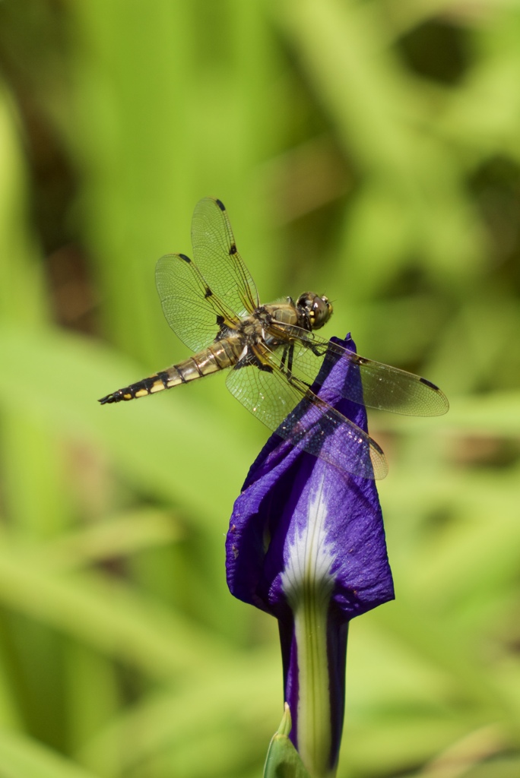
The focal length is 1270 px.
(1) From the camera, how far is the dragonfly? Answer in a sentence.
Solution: Seen from the camera, the dragonfly lies at a depth of 22.3 cm.
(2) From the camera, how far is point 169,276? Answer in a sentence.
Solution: Seen from the camera, point 169,276 lies at a depth of 24.8 cm.
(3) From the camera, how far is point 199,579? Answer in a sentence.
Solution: Seen from the camera, point 199,579 lies at a depth of 30.6 cm.
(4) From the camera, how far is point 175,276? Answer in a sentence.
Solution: Seen from the camera, point 175,276 lies at a depth of 24.8 cm.
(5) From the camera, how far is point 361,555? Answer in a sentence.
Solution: Seen from the camera, point 361,555 lies at a depth of 15.1 cm.
